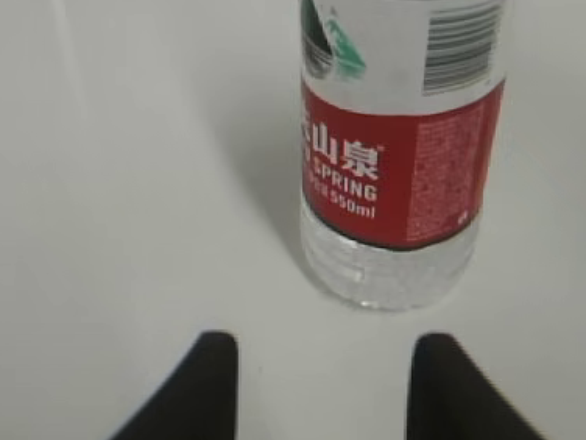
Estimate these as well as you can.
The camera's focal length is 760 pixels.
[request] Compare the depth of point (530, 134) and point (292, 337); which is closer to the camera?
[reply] Comparing how far point (530, 134) and point (292, 337) are from the camera, the nearer is point (292, 337).
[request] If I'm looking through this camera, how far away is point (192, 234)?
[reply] From the viewpoint of this photo, point (192, 234) is 295 mm away.
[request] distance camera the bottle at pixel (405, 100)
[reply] The distance between the lens and the bottle at pixel (405, 100) is 203 mm.
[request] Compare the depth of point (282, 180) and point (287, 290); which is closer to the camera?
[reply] Looking at point (282, 180) and point (287, 290), the camera sits closer to point (287, 290).
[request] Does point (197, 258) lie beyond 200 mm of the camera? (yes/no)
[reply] Yes.
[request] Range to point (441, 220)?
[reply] In camera coordinates, point (441, 220) has a depth of 235 mm.
